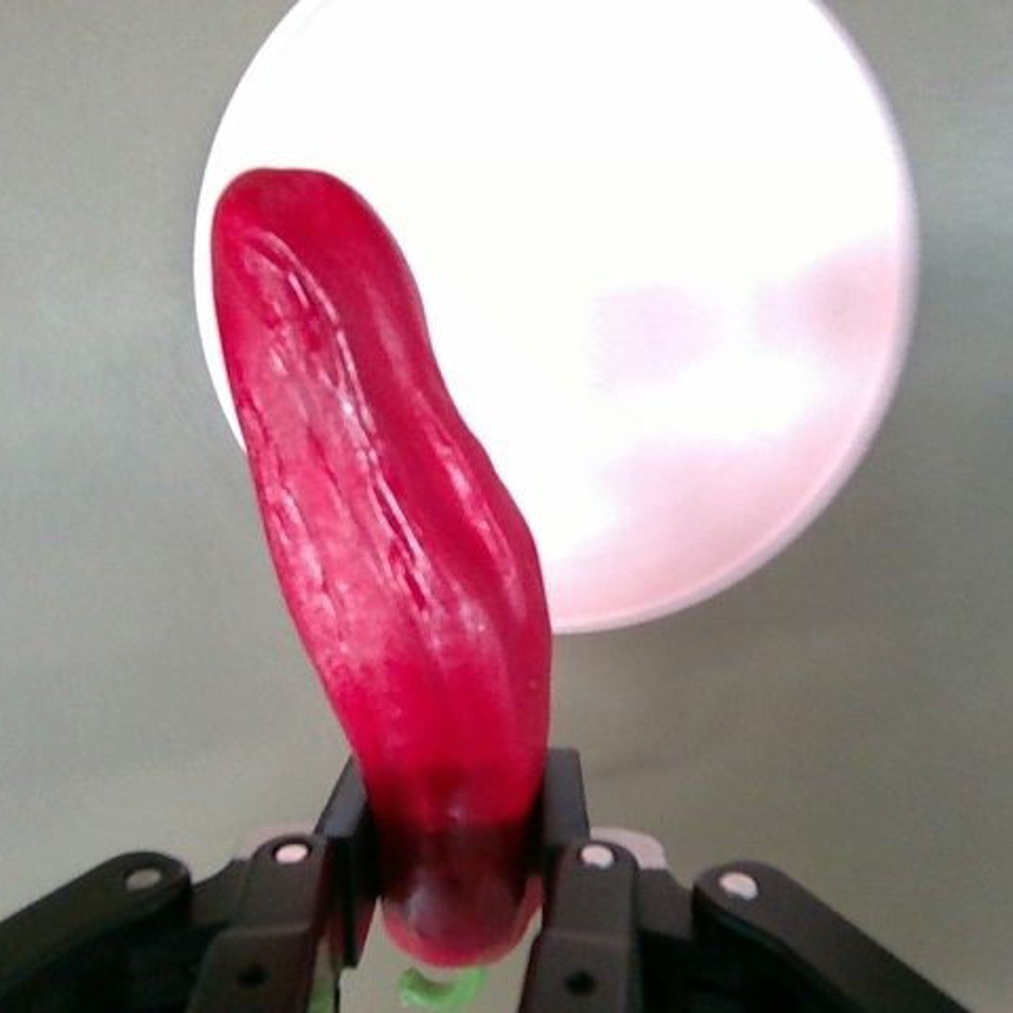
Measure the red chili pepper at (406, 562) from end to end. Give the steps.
Actual span ≈ 12.4 cm
Edges: (283, 170), (522, 931)
Apparent span = √((522 - 283)² + (931 - 170)²) = 798 px
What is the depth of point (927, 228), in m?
0.243
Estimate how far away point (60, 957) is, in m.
0.093
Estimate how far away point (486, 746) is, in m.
0.120
